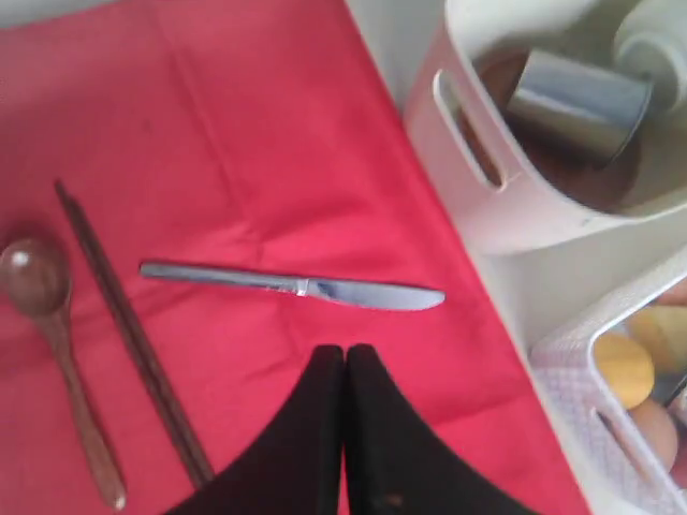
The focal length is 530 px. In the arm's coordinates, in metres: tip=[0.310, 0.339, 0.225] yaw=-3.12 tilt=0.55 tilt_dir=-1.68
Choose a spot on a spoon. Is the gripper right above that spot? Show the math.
Spoon: at (34, 273)
Where the gripper would land: (305, 351)
Error right in the picture ≈ -0.173 m
Error up in the picture ≈ 0.047 m
Picture right, in the arm's axes = (cos(yaw), sin(yaw)) = (cos(-3.12), sin(-3.12)) = (-1.000, -0.022)
Picture up, in the arm's axes = (-sin(yaw), cos(yaw)) = (0.022, -1.000)
Move = error right · picture right + error up · picture up = -0.173 · (-1.000, -0.022) + 0.047 · (0.022, -1.000) = (0.174, -0.043) m
Goal = tip + move = (0.310, 0.339) + (0.174, -0.043) = (0.484, 0.296) m
Length of the move = √(0.174² + (-0.043)²) = 0.179 m
Lined up (within 0.02 m)? 0.179 ≥ 0.02, so no
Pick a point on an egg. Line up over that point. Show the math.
Egg: at (649, 415)
Where the gripper would land: (305, 351)
Error right in the picture ≈ 0.222 m
Error up in the picture ≈ -0.035 m
Picture right, in the arm's axes = (cos(yaw), sin(yaw)) = (cos(-3.12), sin(-3.12)) = (-1.000, -0.022)
Picture up, in the arm's axes = (-sin(yaw), cos(yaw)) = (0.022, -1.000)
Move = error right · picture right + error up · picture up = 0.222 · (-1.000, -0.022) + (-0.035) · (0.022, -1.000) = (-0.223, 0.030) m
Goal = tip + move = (0.310, 0.339) + (-0.223, 0.030) = (0.087, 0.369) m
Length of the move = √((-0.223)² + 0.030²) = 0.225 m
Lined up to begin with (within 0.02 m)? 0.225 ≥ 0.02, so no
